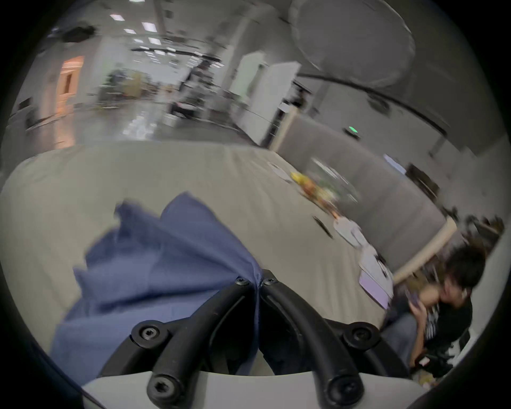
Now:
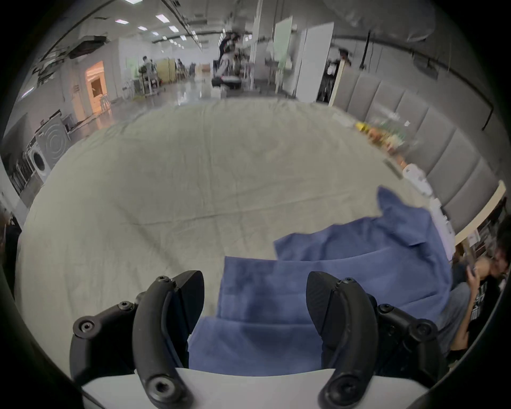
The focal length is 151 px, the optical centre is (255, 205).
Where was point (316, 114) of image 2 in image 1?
[252, 164]
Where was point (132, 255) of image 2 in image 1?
out of view
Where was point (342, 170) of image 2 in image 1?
[253, 246]
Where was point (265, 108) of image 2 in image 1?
[193, 158]
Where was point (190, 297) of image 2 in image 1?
on the gripper
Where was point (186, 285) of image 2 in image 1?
on the gripper
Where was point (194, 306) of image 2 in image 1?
on the gripper
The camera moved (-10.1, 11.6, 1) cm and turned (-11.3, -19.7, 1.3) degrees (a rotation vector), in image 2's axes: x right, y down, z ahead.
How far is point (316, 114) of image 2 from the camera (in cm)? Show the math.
In image 1: (252, 164)
Lens distortion: too large to triangulate
Depth by eye ~ 61.8 cm
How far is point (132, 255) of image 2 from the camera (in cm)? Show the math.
In image 1: out of view, so can't triangulate
Depth by eye ~ 16.1 cm
